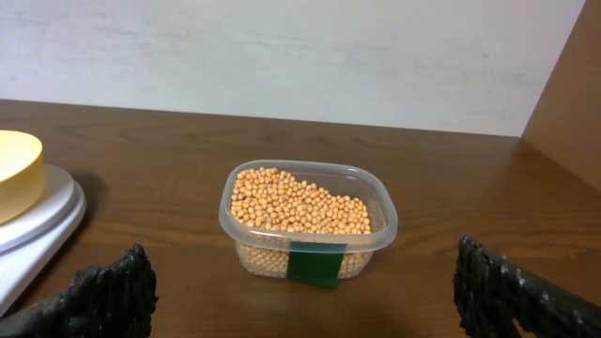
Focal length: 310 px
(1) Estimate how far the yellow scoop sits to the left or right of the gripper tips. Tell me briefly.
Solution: For the yellow scoop: 26.1cm left.
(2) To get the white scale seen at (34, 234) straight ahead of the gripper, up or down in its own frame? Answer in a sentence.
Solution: Go down.
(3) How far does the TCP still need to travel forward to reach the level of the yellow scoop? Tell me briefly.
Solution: Around 18.7cm forward.
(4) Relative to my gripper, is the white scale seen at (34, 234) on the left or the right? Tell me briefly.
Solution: Left for the white scale.
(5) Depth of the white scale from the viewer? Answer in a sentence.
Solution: It's roughly 26.8cm from the lens.
